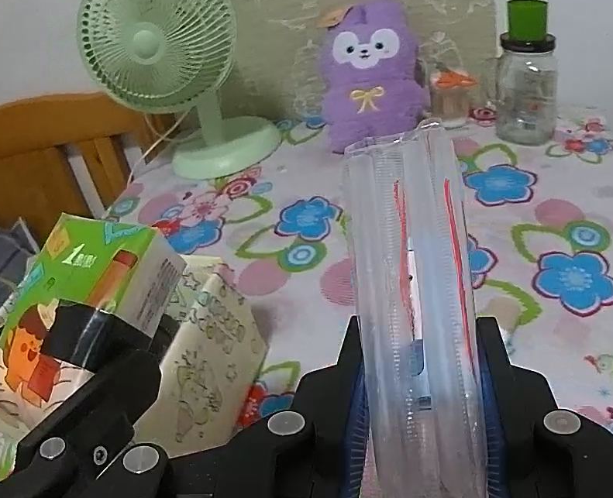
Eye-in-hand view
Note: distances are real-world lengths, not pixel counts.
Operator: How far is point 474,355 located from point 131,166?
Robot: about 0.922 meters
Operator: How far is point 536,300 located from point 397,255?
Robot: about 0.297 meters
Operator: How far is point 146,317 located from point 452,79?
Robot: about 0.551 meters
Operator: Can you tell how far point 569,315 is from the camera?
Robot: about 0.335 meters
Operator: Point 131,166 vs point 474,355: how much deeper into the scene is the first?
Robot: about 0.813 meters
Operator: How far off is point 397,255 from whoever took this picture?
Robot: about 0.115 meters
